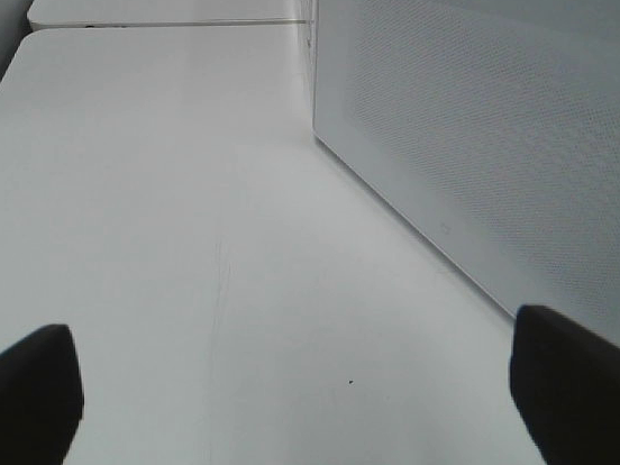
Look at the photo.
Prompt: How big is the depth gap between the spot at pixel 204,133 and the spot at pixel 526,283?
Response: 16.9 centimeters.

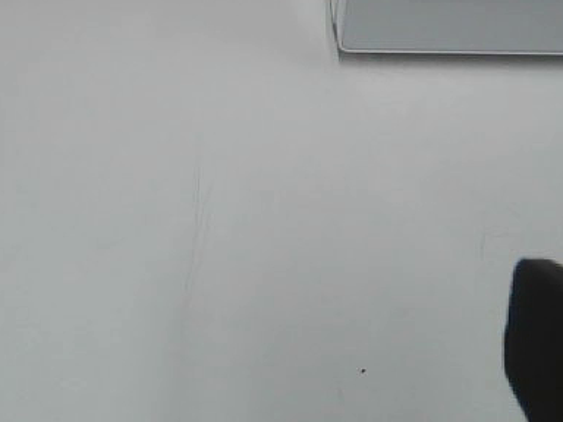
Prompt: How big is the depth gap between the spot at pixel 188,148 and the spot at pixel 0,384?
Response: 10.3 centimeters.

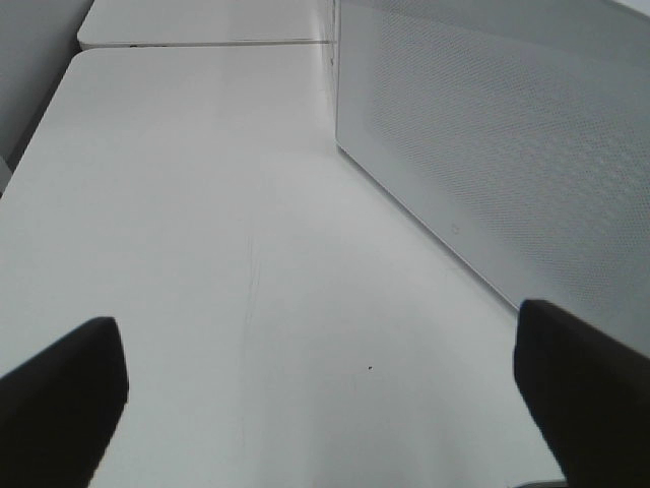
Prompt: How big is the depth gap between the spot at pixel 103,202 and the spot at pixel 338,454?
Response: 15.7 centimeters.

